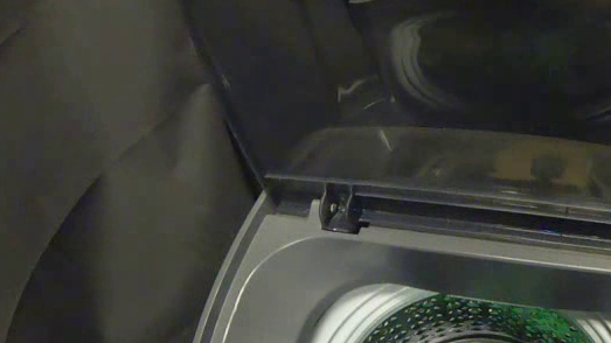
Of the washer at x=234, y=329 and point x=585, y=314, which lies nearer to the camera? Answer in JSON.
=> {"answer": "point x=585, y=314"}
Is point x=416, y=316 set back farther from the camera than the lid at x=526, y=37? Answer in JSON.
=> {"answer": true}
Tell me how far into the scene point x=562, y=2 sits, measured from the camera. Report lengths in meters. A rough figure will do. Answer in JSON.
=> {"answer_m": 0.11}
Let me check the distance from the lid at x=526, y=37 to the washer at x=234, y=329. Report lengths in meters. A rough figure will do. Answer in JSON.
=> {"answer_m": 0.26}
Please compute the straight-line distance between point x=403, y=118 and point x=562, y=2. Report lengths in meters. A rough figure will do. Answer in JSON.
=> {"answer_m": 0.11}
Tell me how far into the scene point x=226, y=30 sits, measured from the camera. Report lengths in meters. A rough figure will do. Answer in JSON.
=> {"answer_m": 0.21}
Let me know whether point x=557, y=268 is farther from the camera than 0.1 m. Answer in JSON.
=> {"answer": true}
